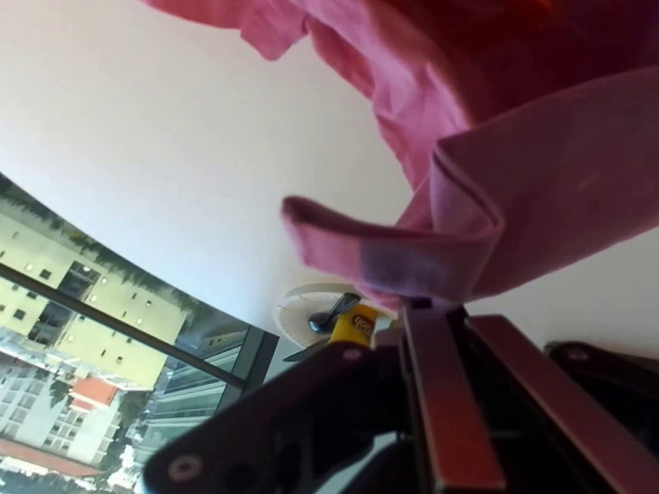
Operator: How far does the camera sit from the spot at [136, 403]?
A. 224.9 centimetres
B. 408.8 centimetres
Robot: B.
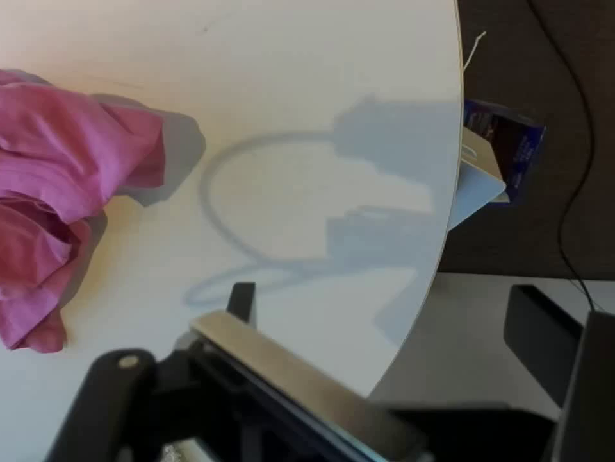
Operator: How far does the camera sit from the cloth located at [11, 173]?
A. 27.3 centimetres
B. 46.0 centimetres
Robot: A.
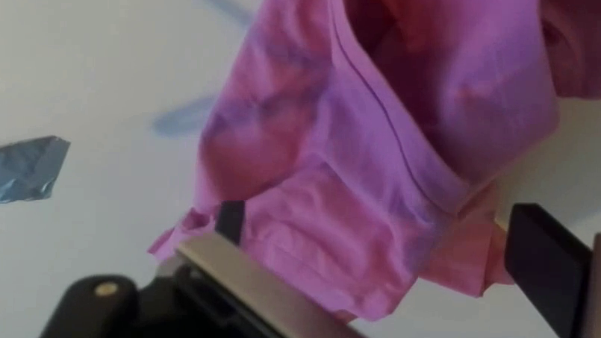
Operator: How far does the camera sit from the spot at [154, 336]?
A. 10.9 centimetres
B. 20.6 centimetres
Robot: A.
